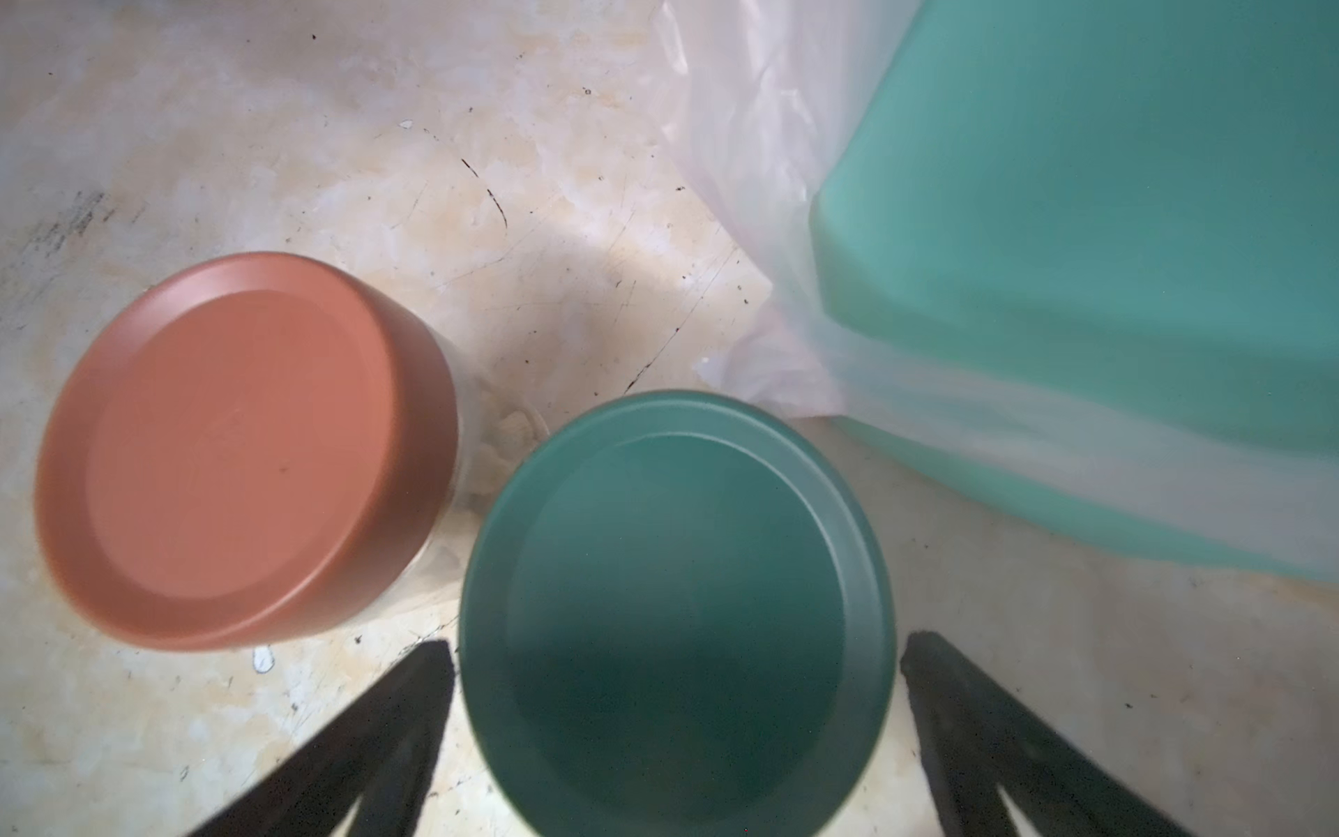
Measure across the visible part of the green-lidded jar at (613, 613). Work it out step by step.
Actual span ≈ 7.9 cm
Endpoints: (459, 613), (893, 613)
Span in the image = 893 - 459 = 434 px
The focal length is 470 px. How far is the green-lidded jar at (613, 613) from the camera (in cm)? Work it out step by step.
Depth = focal length × actual span / span in the image = 470 × 7.9 / 434 = 8.6 cm
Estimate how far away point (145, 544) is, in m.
0.09
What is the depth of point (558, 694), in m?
0.08
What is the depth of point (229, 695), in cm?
19.2
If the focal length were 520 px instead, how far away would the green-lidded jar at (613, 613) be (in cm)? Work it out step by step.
Depth = focal length × actual span / span in the image = 520 × 7.9 / 434 = 9.5 cm
